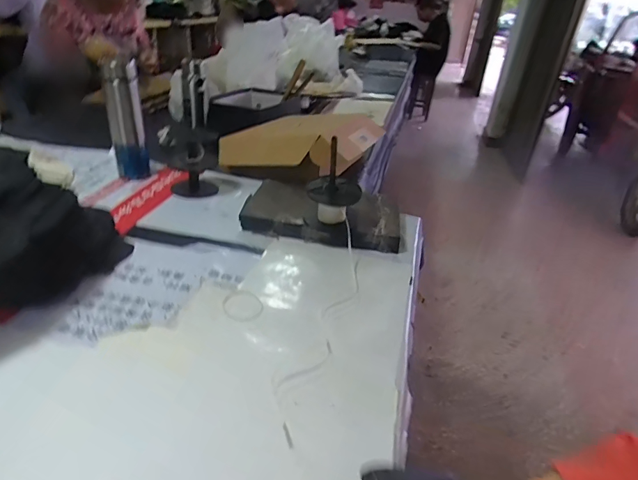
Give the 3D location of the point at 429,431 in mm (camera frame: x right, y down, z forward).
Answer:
(373, 646, 1455)

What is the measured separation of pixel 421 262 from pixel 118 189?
2.168ft

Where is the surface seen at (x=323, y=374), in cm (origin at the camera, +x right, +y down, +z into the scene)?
(0.5, 16.1, 51.6)

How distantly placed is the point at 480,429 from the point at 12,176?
151.8cm

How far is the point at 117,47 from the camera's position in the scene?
5.249 ft

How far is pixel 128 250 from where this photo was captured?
0.704 meters

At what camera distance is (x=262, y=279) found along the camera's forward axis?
67.7cm

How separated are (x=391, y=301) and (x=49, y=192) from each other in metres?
0.511

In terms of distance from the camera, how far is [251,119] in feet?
4.355

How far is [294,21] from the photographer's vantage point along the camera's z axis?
1923mm

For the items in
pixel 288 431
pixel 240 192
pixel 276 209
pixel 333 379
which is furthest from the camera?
pixel 240 192

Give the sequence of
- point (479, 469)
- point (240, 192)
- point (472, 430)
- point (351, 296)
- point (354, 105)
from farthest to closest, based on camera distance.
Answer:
point (354, 105)
point (472, 430)
point (479, 469)
point (240, 192)
point (351, 296)

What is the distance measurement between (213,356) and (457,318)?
1706 mm

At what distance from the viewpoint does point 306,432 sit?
43.8 cm

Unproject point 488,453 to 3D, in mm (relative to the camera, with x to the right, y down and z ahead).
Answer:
(549, 689, 1394)

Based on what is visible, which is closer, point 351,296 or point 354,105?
point 351,296

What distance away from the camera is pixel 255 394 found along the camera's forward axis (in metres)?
0.474

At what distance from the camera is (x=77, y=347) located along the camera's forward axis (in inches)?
20.22

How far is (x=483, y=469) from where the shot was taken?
1338mm

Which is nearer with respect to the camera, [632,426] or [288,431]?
[288,431]

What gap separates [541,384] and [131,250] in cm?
161.8

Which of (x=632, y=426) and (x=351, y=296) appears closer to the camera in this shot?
(x=351, y=296)

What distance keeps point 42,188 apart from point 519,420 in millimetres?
1605
